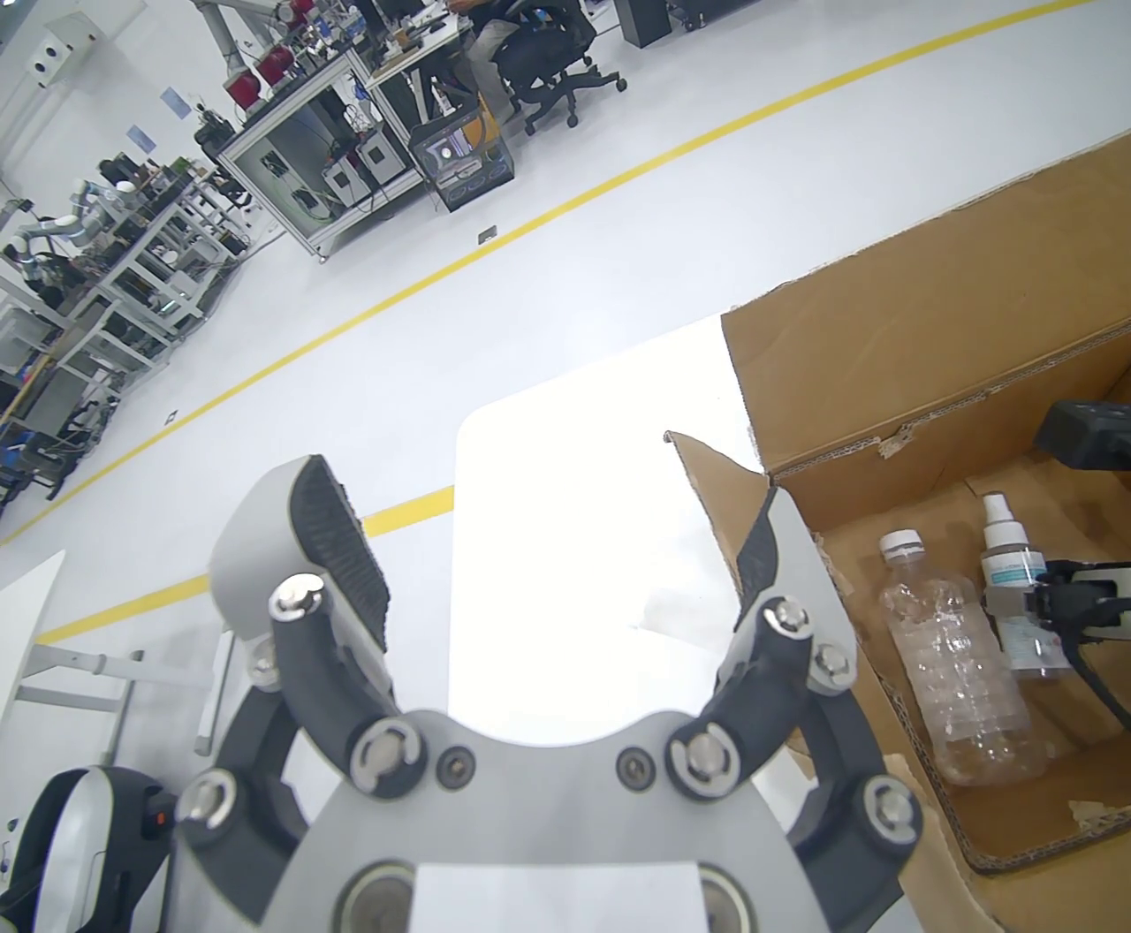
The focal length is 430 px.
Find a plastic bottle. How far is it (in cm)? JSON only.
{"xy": [952, 673], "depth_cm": 29.2}
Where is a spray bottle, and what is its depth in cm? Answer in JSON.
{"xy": [1005, 557], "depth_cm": 29.4}
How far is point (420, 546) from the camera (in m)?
1.426
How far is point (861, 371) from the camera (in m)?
0.260
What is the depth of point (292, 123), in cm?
265.9
